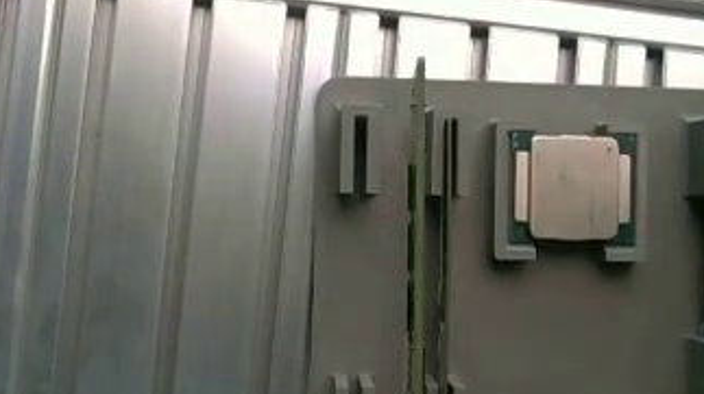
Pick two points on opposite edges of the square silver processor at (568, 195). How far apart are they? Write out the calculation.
Actual size ~ 4.3 cm
Edge pixels: (568, 136), (568, 240)
Size in pixels = 240 - 136 = 104 px
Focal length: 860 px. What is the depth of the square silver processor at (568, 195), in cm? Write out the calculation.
Depth = focal length * actual size / size in pixels = 860 * 4.3 / 104 = 35.6 cm
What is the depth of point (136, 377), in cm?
35.5
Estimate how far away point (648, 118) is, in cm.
37.3
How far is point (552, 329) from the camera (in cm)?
36.3
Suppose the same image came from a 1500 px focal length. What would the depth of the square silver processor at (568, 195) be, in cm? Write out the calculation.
Depth = focal length * actual size / size in pixels = 1500 * 4.3 / 104 = 62.0 cm
